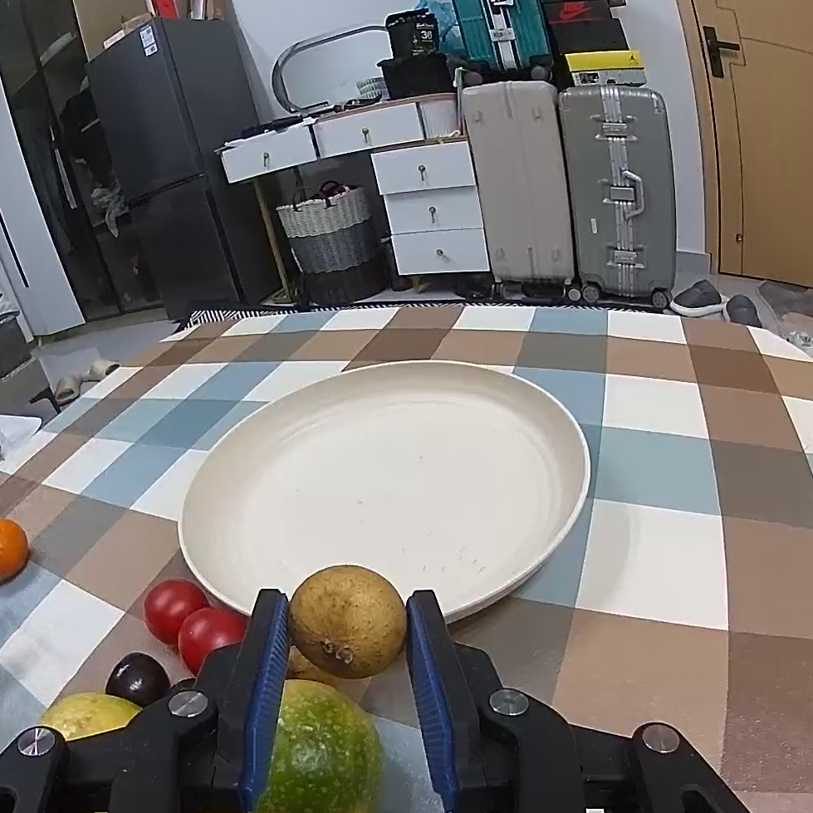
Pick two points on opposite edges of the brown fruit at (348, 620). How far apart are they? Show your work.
Actual size ≈ 2.6 cm
Edges: (348, 565), (348, 679)
Size in pixels = 679 − 565 = 114 px
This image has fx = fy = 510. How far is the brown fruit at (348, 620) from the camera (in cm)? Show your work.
Distance = focal length × actual size / size in pixels = 510 × 2.6 / 114 = 11.6 cm
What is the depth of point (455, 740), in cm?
6.9
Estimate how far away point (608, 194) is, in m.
1.227
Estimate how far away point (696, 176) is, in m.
1.360
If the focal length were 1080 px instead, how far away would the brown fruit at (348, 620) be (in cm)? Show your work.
Distance = focal length × actual size / size in pixels = 1080 × 2.6 / 114 = 24.6 cm
